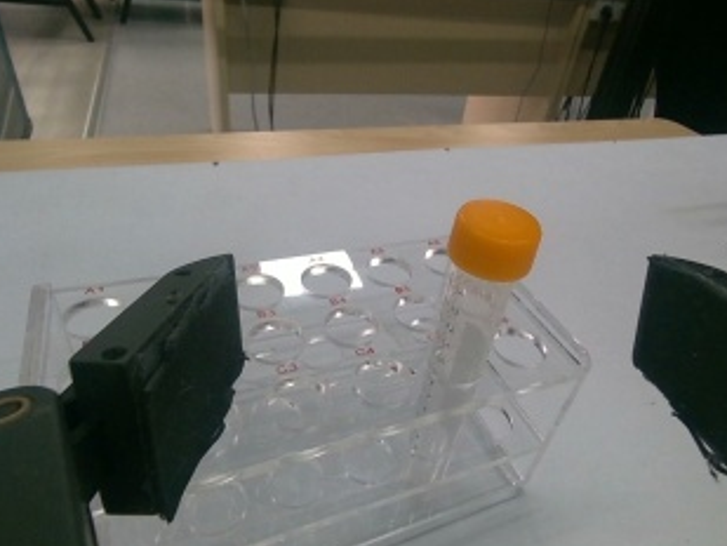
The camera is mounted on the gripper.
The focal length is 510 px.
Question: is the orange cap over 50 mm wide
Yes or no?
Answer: no

